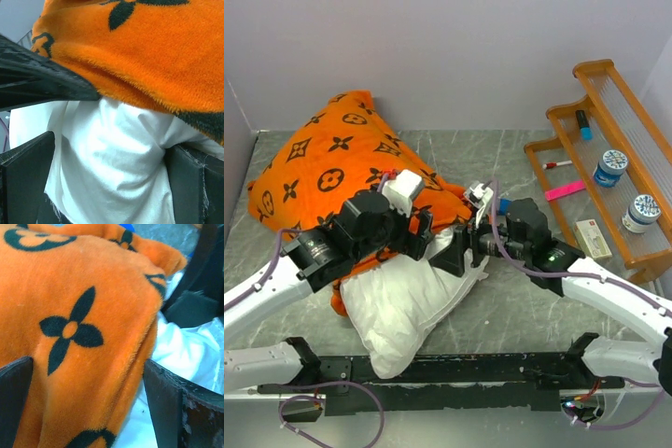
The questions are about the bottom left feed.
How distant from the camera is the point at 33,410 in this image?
0.13 metres

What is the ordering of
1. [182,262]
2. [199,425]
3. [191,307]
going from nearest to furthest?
1. [199,425]
2. [191,307]
3. [182,262]

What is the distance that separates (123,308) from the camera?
0.15 m

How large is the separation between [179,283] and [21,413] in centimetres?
15.9

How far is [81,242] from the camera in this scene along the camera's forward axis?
170mm

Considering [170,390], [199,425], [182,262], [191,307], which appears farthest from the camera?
[182,262]

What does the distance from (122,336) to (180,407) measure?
0.225ft

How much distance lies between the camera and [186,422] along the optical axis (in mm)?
79

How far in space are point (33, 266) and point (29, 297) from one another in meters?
0.02

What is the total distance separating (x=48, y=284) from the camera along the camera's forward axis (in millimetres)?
143

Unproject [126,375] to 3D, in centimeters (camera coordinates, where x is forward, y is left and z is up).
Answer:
(14.1, -1.0, -2.7)

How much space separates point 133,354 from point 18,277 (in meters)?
0.10

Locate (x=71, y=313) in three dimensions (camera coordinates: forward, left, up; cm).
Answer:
(14.5, 3.0, 1.6)

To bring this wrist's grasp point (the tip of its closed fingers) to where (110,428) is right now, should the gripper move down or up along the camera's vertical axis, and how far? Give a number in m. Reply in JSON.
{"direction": "down", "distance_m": 0.043}

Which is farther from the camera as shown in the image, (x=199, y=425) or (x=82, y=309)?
(x=82, y=309)

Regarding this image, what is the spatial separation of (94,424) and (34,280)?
0.11 m

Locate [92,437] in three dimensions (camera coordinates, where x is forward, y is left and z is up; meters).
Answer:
(0.130, 0.013, -0.067)

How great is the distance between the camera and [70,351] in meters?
0.14

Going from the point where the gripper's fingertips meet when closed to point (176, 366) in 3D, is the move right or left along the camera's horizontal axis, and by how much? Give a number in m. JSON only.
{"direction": "right", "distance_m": 0.069}

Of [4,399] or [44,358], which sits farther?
[44,358]

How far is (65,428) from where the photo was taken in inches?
5.04

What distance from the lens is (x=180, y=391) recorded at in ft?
0.29

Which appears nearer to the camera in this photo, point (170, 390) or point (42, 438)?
point (170, 390)

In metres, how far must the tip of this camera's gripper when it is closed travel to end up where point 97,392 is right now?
0.03

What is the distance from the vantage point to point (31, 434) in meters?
0.13

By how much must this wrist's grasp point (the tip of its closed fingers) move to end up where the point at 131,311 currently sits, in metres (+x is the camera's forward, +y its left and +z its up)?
(0.000, -0.033, 0.037)

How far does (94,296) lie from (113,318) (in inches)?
0.86
